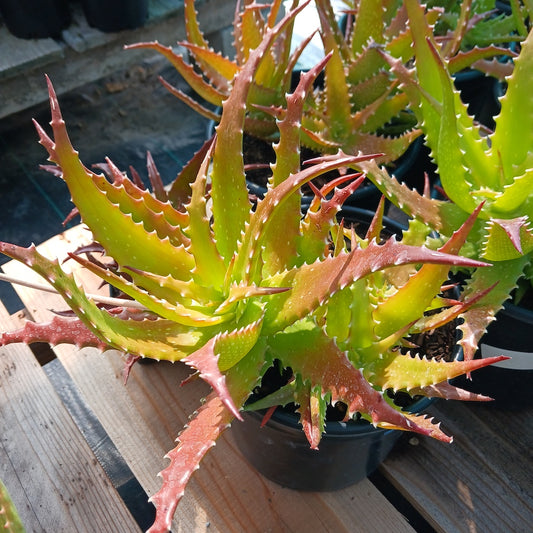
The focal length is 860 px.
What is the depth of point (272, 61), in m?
0.945
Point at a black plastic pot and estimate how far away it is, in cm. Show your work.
Position in the image: (306, 462)
Edge pixels: (238, 446), (390, 450)
Span in pixels = √((390 − 238)² + (450 − 446)²) = 152 px
Actual span ≈ 13.5 cm
Distance = focal length × actual span / span in pixels = 860 × 13.5 / 152 = 76.4 cm
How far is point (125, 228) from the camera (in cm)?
67.1
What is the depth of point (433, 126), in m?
0.787
